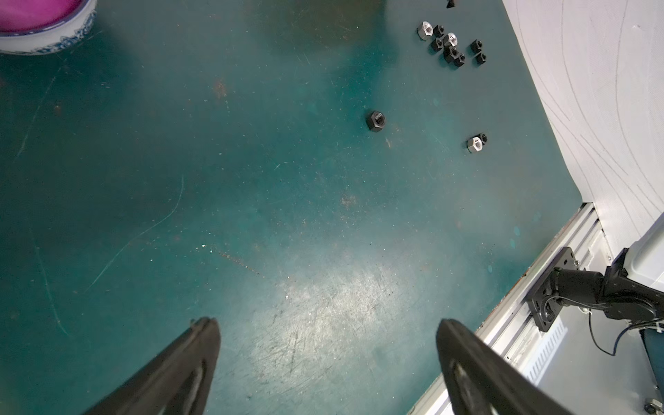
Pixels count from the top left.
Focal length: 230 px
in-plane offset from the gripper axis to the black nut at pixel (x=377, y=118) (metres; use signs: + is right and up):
0.068, 0.037
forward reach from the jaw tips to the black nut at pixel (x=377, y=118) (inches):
10.9
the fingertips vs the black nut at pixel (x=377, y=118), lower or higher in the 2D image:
lower
